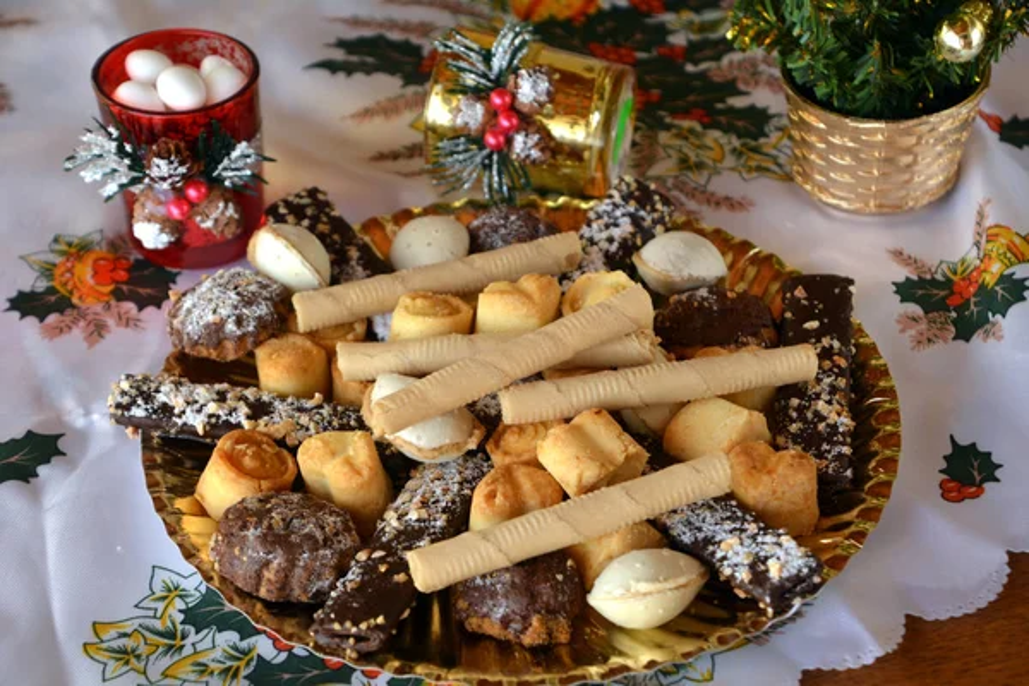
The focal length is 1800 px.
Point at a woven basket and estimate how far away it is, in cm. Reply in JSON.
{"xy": [877, 155], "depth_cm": 85.2}
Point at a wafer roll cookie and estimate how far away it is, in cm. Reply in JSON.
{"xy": [568, 523], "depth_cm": 65.8}
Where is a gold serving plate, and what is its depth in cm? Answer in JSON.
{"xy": [590, 635], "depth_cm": 65.5}
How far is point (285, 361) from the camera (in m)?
0.742
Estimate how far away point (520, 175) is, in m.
0.869
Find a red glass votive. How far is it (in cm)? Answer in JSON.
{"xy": [189, 132], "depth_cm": 81.4}
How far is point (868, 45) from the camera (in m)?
0.816
